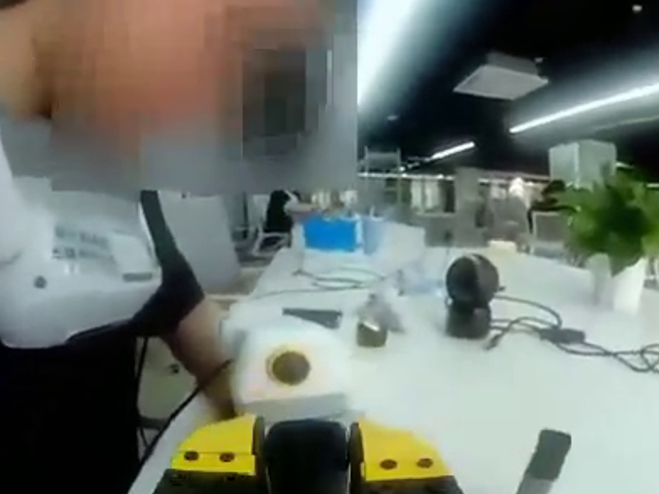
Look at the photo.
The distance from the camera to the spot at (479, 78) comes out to 12 feet.
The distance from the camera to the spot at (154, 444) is 1 foot.
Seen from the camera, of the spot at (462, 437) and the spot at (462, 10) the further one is the spot at (462, 10).
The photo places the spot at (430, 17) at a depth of 9 feet.
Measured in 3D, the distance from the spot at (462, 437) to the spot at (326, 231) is 4 feet.
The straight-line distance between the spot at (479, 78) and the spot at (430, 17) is 4 feet.
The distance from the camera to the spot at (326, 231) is 5 feet.
